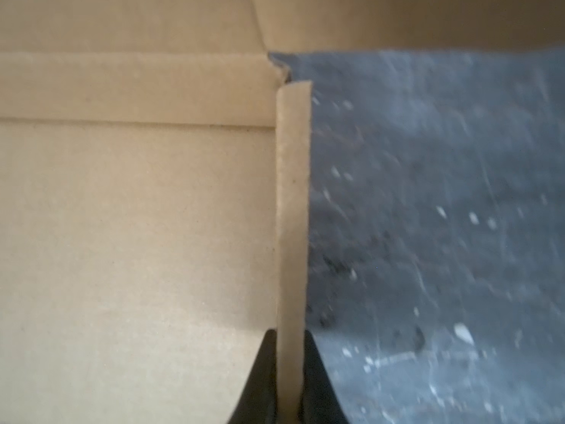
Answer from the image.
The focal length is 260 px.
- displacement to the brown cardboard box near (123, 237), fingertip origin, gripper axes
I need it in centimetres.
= left 7.2, up 2.0, forward 3.5
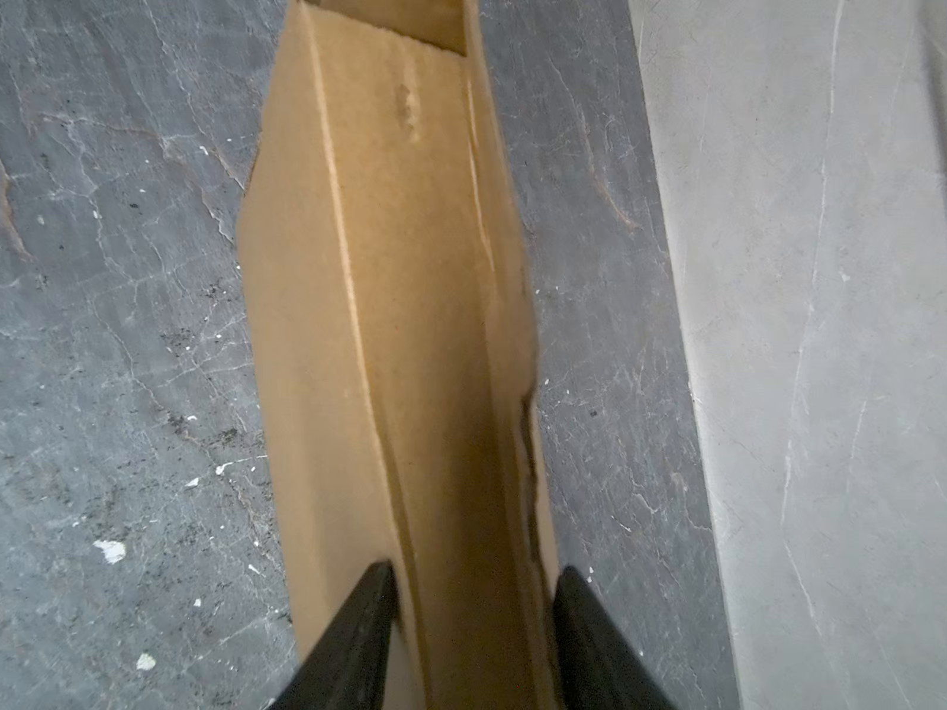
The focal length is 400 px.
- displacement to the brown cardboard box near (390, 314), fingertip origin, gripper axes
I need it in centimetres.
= left 1.7, up 5.5, forward 2.3
